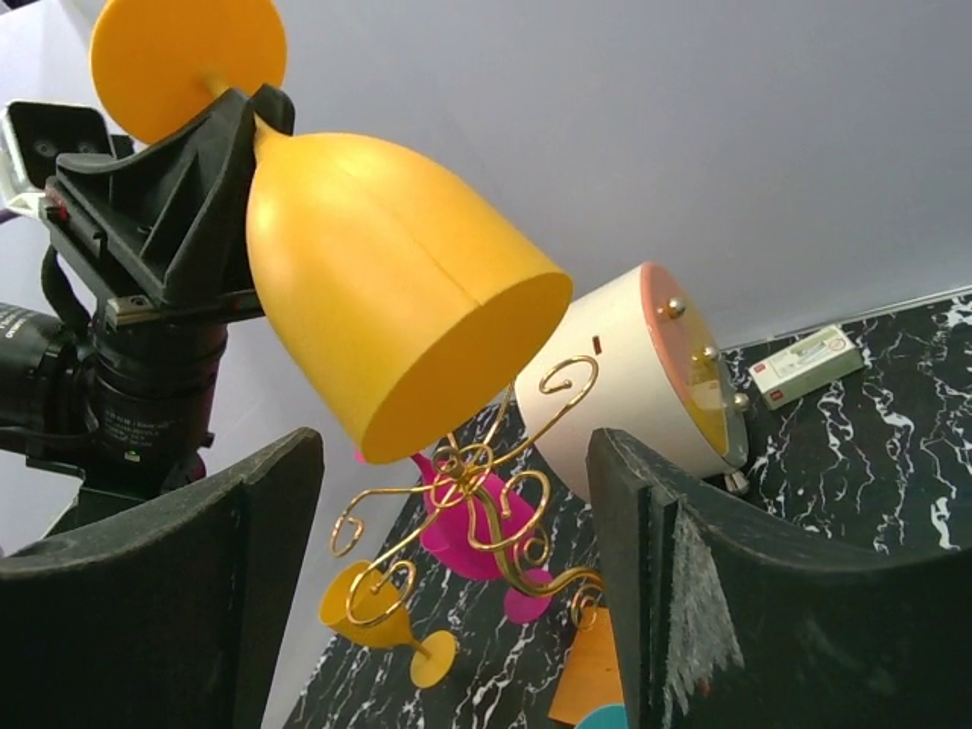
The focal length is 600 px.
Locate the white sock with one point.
Can't see any white sock.
Where in the image can you see a white cylinder box?
[638, 380]
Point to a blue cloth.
No blue cloth visible.
